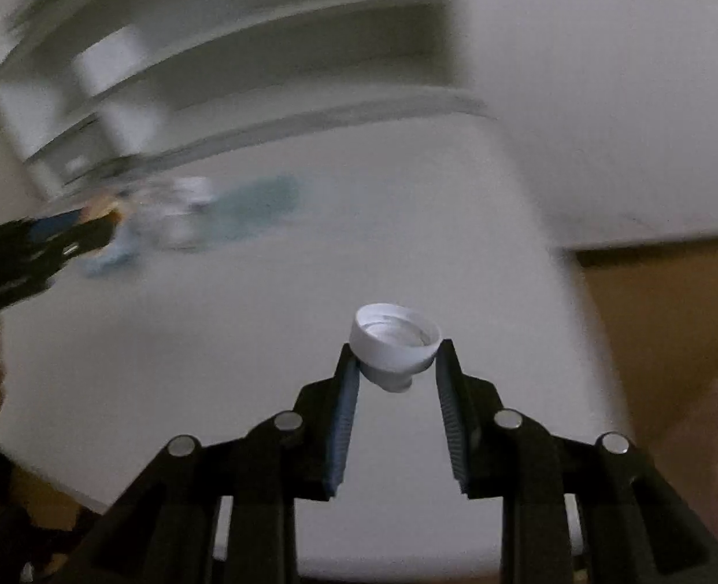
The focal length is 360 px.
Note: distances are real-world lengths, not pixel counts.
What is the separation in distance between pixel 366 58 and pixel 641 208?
78.8cm

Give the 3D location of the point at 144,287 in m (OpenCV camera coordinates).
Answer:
(-0.193, -0.001, 0.277)

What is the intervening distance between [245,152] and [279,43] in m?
0.231

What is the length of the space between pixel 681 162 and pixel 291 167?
90.6cm

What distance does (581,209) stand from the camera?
72.3 cm

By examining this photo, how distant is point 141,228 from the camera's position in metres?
0.328

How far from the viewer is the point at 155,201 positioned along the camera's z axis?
35.1cm

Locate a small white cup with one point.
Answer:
(395, 346)

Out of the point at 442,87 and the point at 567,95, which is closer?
the point at 442,87

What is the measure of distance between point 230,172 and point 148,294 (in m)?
0.154

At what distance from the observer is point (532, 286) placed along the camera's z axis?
0.207 meters

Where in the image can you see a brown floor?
(714, 305)

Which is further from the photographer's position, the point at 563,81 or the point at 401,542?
the point at 563,81

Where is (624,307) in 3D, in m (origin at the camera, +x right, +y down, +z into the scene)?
(0.743, 0.057, 0.801)

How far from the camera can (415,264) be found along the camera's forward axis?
0.769 feet

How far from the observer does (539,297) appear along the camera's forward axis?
0.661ft

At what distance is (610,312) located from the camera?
31.73 inches

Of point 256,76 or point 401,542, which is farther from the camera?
point 256,76

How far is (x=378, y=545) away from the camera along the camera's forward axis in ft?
0.478
